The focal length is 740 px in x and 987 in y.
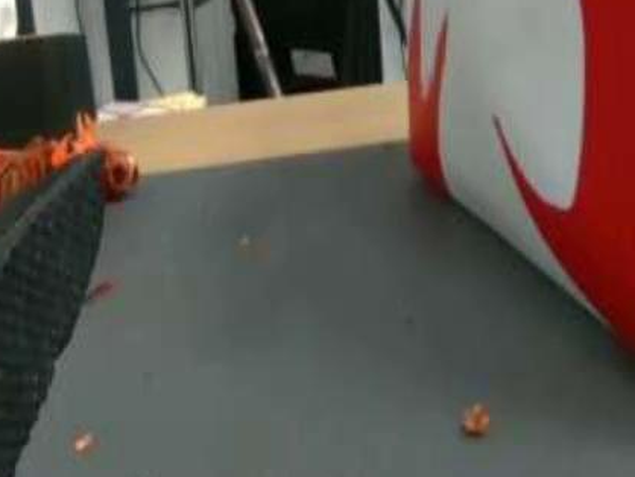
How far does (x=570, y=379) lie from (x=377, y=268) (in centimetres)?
11.5

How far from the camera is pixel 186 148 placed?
24.04 inches

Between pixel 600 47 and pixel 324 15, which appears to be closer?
pixel 600 47

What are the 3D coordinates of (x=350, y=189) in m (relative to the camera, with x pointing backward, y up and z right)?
(-0.456, 0.024, 0.021)

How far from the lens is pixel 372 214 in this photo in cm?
40.6

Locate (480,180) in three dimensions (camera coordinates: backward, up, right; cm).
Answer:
(-34.4, 2.1, 7.7)

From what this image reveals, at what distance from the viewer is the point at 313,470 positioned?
22.7cm

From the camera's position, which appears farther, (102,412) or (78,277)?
(102,412)

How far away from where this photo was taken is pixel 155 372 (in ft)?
0.952

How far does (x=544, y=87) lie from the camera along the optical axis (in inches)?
10.59

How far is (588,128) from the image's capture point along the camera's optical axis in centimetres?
24.6

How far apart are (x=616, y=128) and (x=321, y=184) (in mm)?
256

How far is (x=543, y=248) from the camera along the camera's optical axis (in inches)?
11.59

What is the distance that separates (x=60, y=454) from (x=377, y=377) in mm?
108

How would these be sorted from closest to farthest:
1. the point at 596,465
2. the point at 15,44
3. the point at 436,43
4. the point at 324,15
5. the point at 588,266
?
the point at 596,465 → the point at 588,266 → the point at 436,43 → the point at 15,44 → the point at 324,15

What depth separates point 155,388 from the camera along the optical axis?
0.923 ft

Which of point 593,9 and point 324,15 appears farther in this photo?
point 324,15

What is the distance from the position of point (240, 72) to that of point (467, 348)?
2.367 metres

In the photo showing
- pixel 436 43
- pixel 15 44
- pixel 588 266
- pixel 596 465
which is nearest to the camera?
pixel 596 465

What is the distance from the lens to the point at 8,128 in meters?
0.683

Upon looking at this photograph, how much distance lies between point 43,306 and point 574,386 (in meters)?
0.190

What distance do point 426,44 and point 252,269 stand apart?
0.416ft

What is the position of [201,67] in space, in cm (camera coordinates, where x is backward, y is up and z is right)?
(-193.5, 34.1, -30.3)
